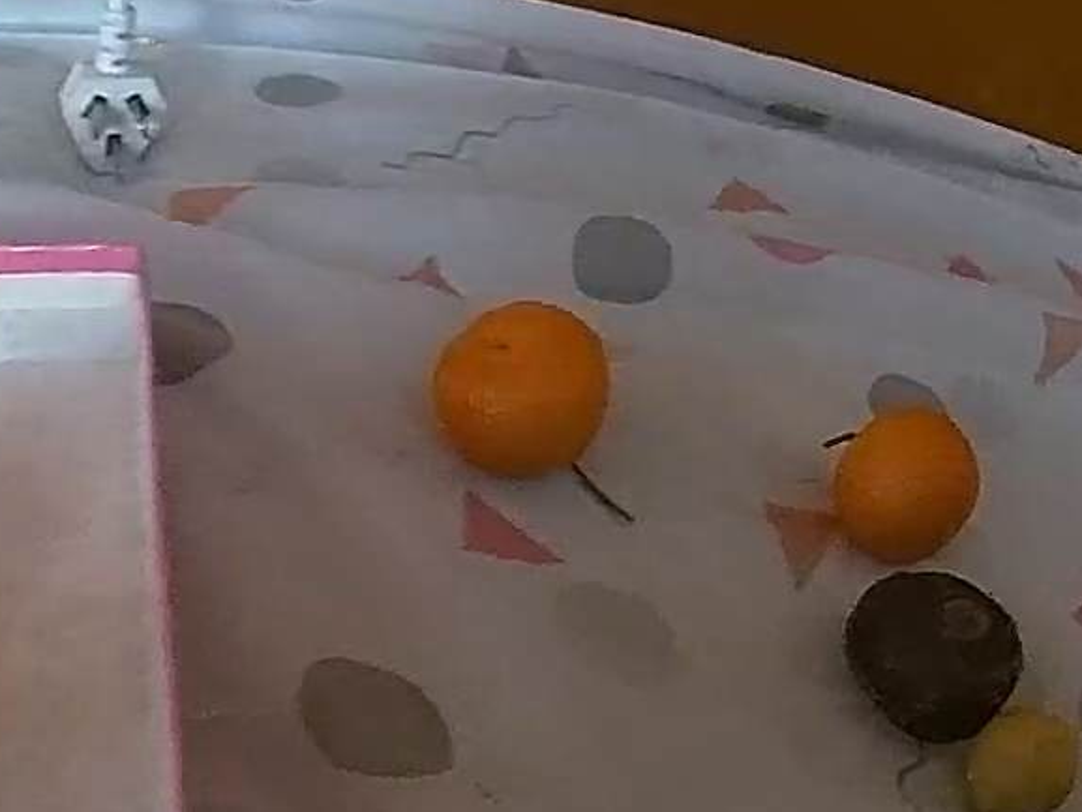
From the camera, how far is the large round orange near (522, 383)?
roughly 24.8 cm
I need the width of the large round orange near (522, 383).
roughly 4.0 cm
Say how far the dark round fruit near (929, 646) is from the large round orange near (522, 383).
roughly 10.6 cm
